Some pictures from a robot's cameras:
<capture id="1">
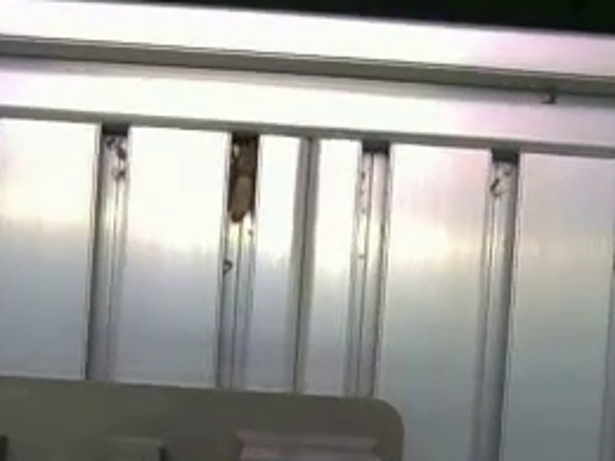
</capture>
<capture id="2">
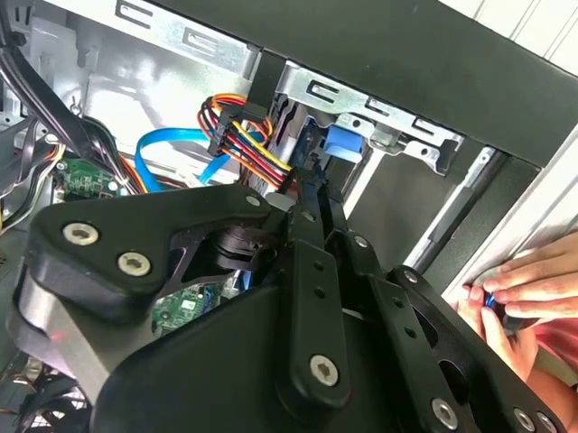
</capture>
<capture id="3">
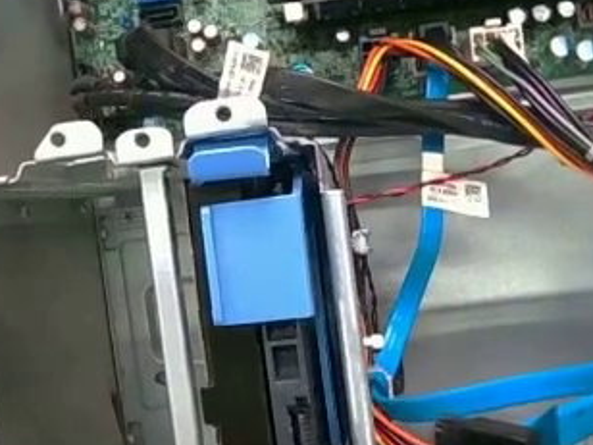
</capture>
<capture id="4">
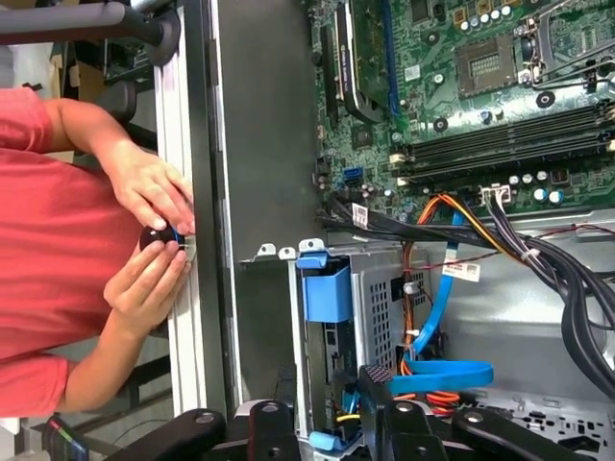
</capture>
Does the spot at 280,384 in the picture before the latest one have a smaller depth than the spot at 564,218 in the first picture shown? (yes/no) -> Yes
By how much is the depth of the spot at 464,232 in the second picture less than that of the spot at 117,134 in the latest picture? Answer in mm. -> 432
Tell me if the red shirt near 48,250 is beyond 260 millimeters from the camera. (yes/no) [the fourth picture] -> Yes
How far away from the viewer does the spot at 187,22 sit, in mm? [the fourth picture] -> 259
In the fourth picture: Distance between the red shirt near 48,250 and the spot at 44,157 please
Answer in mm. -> 170
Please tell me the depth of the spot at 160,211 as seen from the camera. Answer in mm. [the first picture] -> 289
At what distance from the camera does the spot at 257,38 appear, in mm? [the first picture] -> 294
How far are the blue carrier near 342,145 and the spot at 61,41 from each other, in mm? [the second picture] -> 183
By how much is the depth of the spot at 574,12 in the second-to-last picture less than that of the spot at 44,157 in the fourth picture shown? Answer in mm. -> 365
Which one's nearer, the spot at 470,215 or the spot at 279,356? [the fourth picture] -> spot at 470,215
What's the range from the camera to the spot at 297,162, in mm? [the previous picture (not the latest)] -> 172
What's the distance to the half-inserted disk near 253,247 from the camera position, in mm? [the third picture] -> 161
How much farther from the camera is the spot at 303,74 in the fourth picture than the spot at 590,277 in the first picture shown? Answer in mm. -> 82
